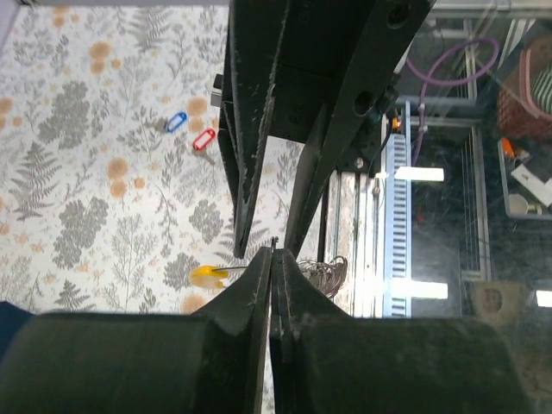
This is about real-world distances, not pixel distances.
Input: Work out how far point [42, 376] is from point [452, 42]. Roughly is fine.
Output: Approx. 0.76 m.
Input: What's the range from the camera to point [35, 97]? Roughly is fine.
Output: Approx. 0.67 m.
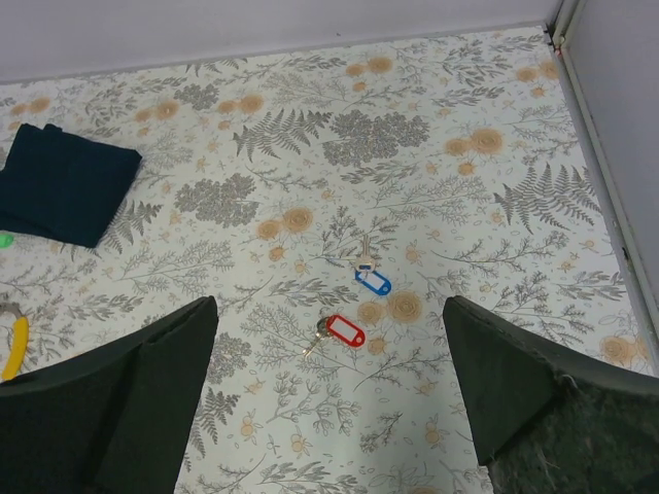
Input: Work out how far point [106, 16] is from point [106, 406]. Roughly is fine.
Output: Approx. 0.80 m.
Input: What's the range from the camera to point [55, 463]? Roughly is fine.
Output: Approx. 0.07 m.
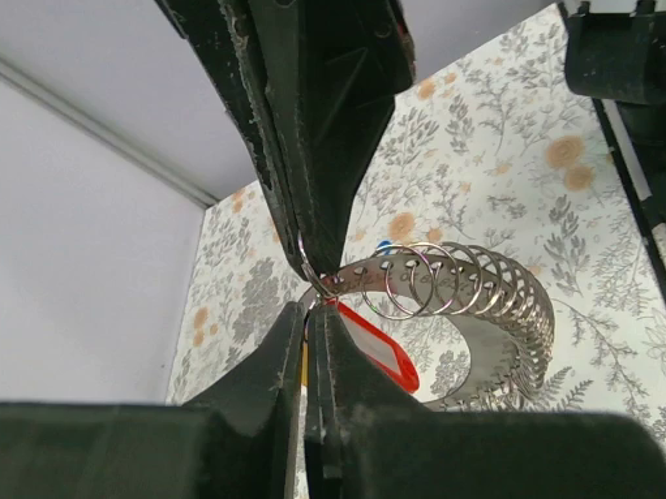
Input: Work out how far point [621, 338] is from point [106, 91]. Roughly is fine.
Output: Approx. 0.83 m.
Input: What's the range from the camera to point [319, 184]? Roughly is fine.
Output: Approx. 0.15 m.
